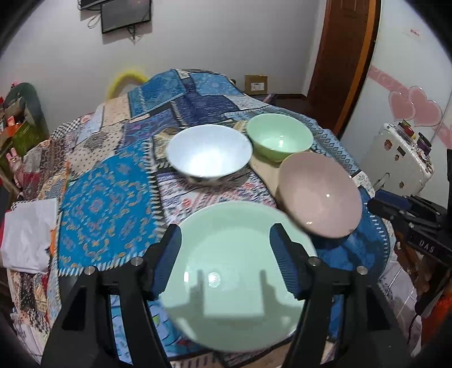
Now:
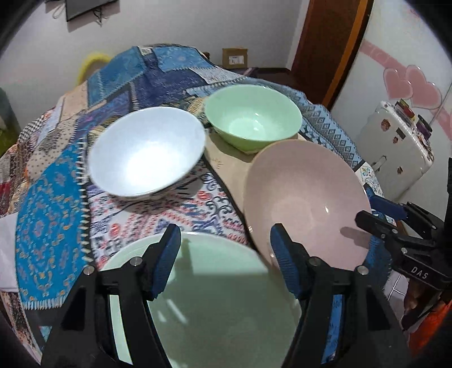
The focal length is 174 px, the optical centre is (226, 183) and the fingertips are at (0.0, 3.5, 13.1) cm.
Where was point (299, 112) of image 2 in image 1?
[311, 134]
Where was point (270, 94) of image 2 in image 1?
[290, 121]
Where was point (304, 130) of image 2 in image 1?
[314, 148]
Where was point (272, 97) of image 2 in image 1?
[292, 123]
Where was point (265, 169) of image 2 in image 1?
[289, 168]
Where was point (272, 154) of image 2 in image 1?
[293, 159]
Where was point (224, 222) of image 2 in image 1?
[263, 201]
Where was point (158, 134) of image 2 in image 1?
[216, 143]
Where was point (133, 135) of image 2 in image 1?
[197, 142]
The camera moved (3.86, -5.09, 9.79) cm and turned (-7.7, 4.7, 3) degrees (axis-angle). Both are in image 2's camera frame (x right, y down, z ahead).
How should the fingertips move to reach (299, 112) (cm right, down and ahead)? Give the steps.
Same point in image 1: (311, 134)
Lens distortion: too large to triangulate
Estimated depth: about 23.6 cm
Right of the camera: about 11.2 cm
Down from the camera: about -10.9 cm
Offset = (right, down, depth) - fingertips = (11.2, -10.9, 23.6) - (0.0, 3.5, 13.1) = (11.2, -14.4, 10.5) cm
Between the fingers? no
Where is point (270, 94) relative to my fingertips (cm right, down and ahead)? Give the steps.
Same point in image 1: (290, 121)
Lens distortion: too large to triangulate
Estimated depth: about 26.7 cm
Right of the camera: about 7.5 cm
Down from the camera: about -15.2 cm
Offset = (right, down, depth) - fingertips = (7.5, -15.2, 26.7) - (0.0, 3.5, 13.1) = (7.5, -18.7, 13.6) cm
Between the fingers? no
